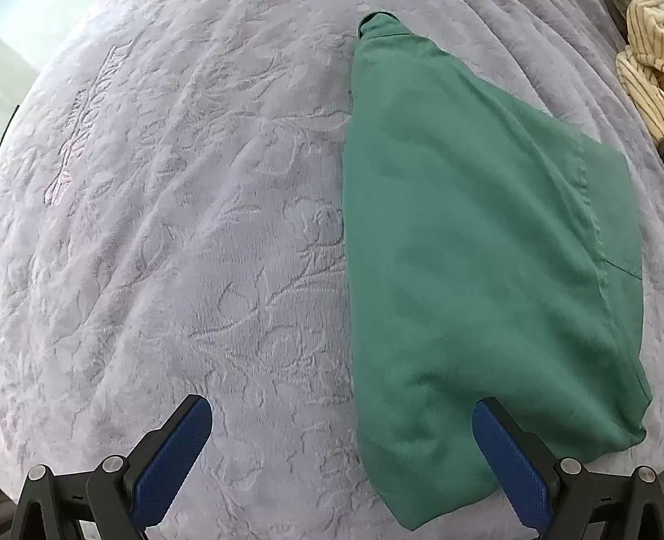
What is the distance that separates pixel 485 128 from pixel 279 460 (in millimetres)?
264

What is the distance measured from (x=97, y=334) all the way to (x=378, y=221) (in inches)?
9.08

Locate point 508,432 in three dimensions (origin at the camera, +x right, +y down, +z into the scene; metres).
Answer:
(0.055, 0.049, 0.076)

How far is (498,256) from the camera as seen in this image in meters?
0.176

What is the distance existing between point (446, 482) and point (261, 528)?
13.6 centimetres

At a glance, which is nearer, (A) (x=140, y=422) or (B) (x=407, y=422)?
(B) (x=407, y=422)

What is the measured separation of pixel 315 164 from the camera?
0.749 feet

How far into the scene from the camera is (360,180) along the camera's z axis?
0.614 feet

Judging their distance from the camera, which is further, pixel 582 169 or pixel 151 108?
pixel 151 108

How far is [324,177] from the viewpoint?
0.740 feet

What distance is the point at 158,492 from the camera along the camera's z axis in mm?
59

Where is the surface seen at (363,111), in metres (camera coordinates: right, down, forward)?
(0.022, -0.112, 0.200)

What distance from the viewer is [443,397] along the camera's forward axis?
0.477 ft

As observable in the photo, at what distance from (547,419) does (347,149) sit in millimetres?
215

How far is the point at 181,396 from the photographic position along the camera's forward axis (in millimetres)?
186

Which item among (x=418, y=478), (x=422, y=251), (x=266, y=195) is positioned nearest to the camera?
(x=418, y=478)

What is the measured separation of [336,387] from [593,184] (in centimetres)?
27.1

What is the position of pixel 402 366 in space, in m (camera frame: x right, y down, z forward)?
(0.036, 0.049, 0.152)

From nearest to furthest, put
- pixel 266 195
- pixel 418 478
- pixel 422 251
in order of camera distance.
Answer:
pixel 418 478 < pixel 422 251 < pixel 266 195

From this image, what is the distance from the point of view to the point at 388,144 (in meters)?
0.185

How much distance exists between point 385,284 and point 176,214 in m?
0.168

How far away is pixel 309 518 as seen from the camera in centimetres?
16.3

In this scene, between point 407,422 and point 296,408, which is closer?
point 407,422
